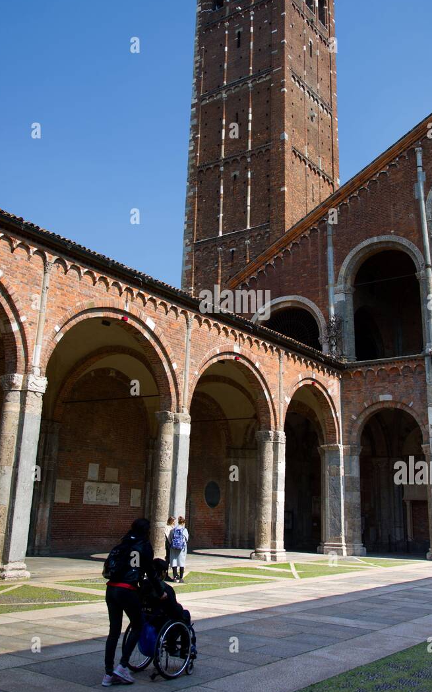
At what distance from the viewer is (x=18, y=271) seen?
41.1ft

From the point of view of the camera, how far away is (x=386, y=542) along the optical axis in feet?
83.8

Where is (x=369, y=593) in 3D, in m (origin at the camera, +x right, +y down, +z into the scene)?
(2.80, 4.51, 11.87)

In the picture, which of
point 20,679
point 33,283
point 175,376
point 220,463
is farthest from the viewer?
point 220,463

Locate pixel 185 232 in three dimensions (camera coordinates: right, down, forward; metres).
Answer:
(-1.80, -6.74, 38.69)

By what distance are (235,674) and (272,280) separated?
871 inches

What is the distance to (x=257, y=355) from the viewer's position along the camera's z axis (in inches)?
762

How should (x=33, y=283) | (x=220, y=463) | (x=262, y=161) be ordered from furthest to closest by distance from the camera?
(x=262, y=161), (x=220, y=463), (x=33, y=283)

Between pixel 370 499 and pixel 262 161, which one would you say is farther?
pixel 262 161

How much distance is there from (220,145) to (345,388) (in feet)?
67.5

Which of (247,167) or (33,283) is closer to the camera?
(33,283)

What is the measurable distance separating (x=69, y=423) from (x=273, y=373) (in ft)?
20.7

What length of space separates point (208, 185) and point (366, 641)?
33741 mm

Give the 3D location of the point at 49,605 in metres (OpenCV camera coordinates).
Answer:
(-2.38, 3.72, 9.47)

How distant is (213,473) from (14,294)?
13.7 m

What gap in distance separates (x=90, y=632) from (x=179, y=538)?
541 centimetres

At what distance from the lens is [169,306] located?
1615 cm

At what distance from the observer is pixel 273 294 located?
26844mm

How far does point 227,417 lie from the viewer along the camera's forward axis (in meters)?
24.3

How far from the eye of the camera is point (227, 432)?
24.4 meters

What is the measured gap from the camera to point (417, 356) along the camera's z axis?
22.1m

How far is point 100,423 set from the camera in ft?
67.3
